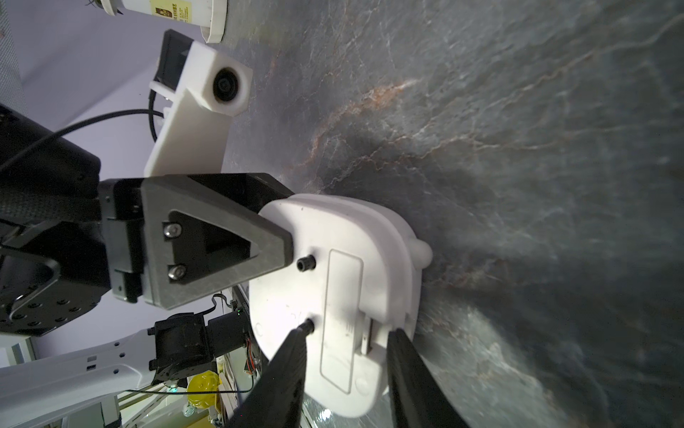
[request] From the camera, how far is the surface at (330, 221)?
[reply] I'd estimate 0.105 m.
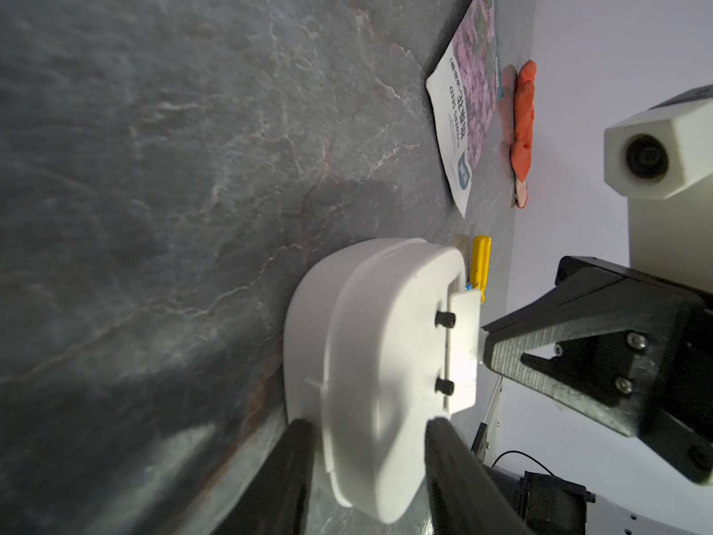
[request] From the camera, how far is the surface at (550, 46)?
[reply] I'd estimate 0.533 m.
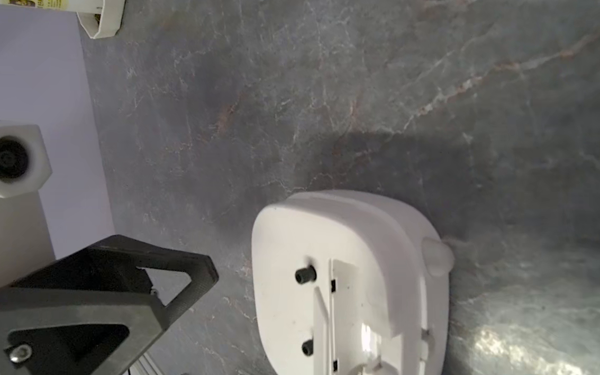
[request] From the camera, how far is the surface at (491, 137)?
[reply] I'd estimate 0.120 m.
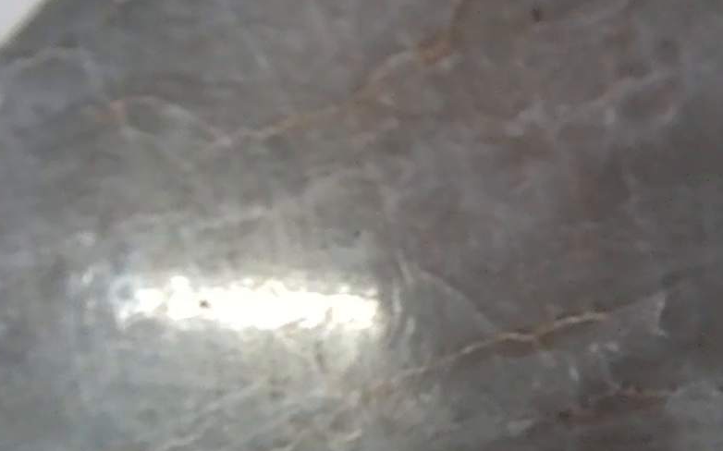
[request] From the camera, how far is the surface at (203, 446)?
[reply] I'd estimate 0.101 m.
